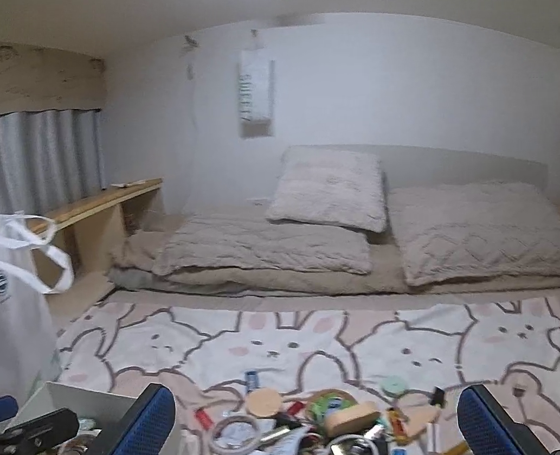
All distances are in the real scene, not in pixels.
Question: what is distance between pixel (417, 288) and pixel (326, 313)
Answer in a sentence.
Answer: In the real scene, pixel (417, 288) and pixel (326, 313) are separated by 306 mm, point to point.

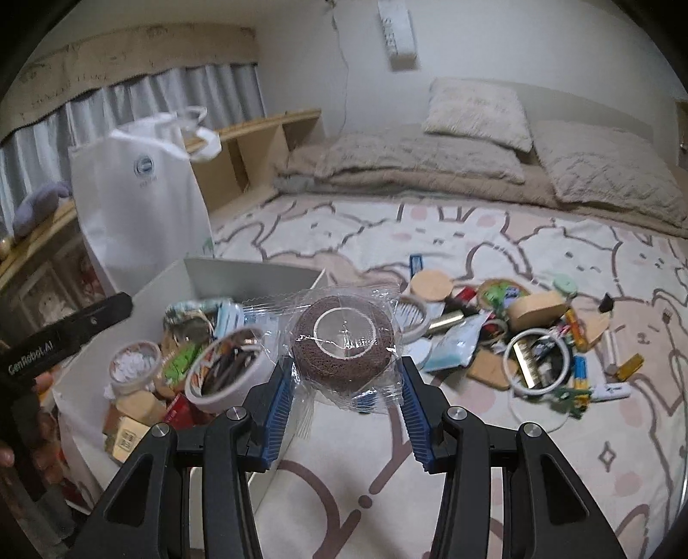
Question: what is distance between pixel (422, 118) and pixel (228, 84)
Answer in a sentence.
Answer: In the real scene, pixel (422, 118) and pixel (228, 84) are separated by 910 mm, point to point.

